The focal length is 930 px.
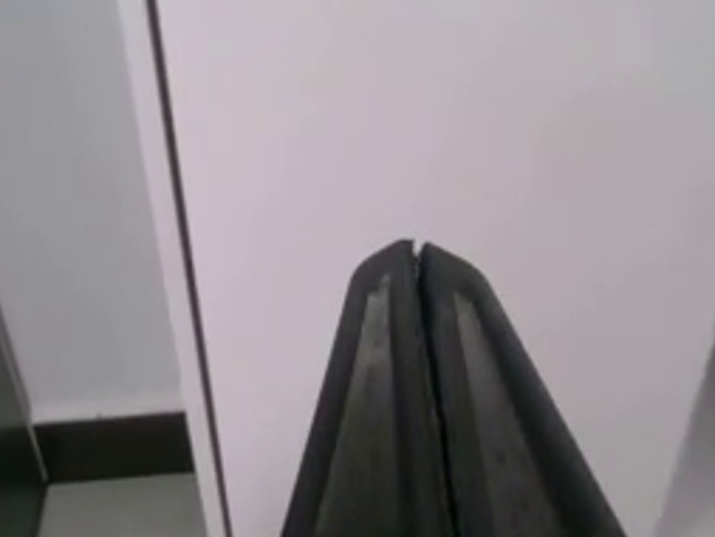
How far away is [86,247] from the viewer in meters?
0.703

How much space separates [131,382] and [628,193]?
51.3 cm

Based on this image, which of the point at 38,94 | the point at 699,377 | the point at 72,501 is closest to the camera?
the point at 699,377

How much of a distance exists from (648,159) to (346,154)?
12.8 centimetres

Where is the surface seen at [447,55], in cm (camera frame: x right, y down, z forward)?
(3.4, -8.1, 35.5)

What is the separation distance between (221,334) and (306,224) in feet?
0.224

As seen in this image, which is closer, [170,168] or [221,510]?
[170,168]

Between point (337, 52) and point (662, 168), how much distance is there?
5.87 inches

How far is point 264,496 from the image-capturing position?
0.480m

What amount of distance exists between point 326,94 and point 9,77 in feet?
1.148

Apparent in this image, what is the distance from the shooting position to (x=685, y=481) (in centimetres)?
64.2

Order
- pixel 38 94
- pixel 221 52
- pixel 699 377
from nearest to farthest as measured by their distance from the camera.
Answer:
1. pixel 221 52
2. pixel 699 377
3. pixel 38 94

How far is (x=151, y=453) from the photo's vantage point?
0.822 meters

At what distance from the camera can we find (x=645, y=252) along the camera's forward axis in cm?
41.8

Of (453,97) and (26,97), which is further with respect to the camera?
(26,97)

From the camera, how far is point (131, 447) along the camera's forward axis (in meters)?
0.815

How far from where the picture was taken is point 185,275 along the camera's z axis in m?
0.397

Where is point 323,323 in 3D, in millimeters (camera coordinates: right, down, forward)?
(-16, 26, 420)

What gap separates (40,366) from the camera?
763 mm

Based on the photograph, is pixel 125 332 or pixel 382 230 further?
pixel 125 332

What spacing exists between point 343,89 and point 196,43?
58mm

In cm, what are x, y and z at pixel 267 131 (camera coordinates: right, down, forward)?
(-3.6, -5.4, 36.5)

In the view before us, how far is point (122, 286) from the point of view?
28.70 inches
